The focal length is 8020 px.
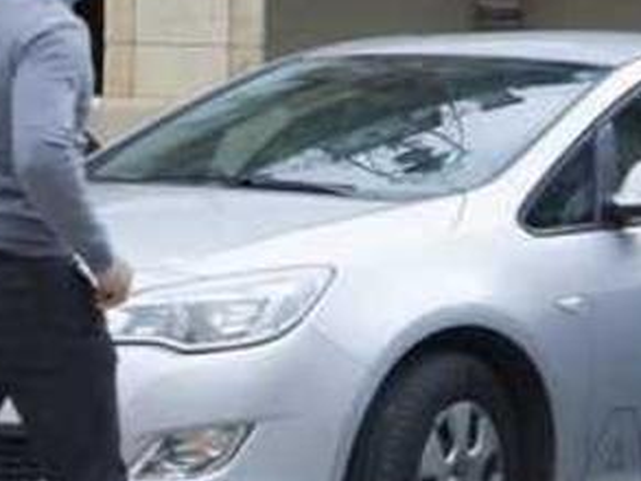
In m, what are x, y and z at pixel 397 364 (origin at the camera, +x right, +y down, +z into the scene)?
(0.18, 0.30, 19.35)

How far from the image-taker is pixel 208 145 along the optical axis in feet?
71.4

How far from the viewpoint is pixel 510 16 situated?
48.7 metres

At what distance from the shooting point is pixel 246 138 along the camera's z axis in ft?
71.0

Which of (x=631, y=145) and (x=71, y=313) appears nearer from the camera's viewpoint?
(x=71, y=313)

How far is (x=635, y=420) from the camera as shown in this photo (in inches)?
816

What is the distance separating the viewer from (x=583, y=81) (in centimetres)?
2131

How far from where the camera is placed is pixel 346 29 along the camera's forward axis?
48.9 metres

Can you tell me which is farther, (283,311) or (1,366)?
(283,311)

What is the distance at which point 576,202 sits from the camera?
818 inches

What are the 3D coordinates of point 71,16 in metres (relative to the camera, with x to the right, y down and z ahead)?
(-0.47, -0.42, 15.13)

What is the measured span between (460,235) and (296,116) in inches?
74.1

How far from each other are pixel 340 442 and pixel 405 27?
2986 centimetres

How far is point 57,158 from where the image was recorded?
581 inches

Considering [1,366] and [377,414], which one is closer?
[1,366]

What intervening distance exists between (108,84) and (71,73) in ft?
90.1

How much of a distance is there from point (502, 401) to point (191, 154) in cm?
200

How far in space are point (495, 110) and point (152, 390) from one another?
2660 millimetres

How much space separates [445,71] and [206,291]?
2950mm

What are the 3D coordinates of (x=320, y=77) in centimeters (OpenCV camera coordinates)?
(0, -45, 2233)

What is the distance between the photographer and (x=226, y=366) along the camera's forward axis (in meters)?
18.8
